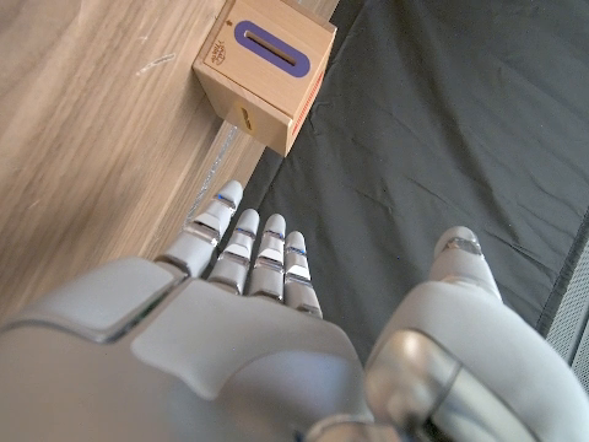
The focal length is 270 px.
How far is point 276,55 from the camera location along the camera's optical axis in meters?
0.233

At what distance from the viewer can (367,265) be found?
2.200 ft

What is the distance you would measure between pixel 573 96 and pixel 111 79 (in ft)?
3.490

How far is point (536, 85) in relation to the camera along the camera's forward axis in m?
0.734

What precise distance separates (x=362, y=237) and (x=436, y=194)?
0.729ft

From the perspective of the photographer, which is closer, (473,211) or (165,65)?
(165,65)

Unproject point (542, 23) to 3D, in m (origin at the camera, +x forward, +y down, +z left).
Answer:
(0.737, -0.488, -0.668)

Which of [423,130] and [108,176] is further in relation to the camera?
[423,130]

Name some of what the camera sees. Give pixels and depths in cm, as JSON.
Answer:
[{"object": "wooden box", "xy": [265, 69], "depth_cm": 23.0}]

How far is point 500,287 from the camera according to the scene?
2.305 ft

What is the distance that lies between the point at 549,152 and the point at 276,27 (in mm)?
863

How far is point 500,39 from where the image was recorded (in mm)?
733

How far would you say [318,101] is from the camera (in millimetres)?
684

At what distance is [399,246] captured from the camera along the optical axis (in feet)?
2.234

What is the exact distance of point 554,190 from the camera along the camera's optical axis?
728mm

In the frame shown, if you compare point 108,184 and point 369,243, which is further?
point 369,243

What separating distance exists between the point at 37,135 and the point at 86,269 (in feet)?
0.384

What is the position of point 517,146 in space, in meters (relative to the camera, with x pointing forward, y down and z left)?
(0.726, -0.183, -0.598)
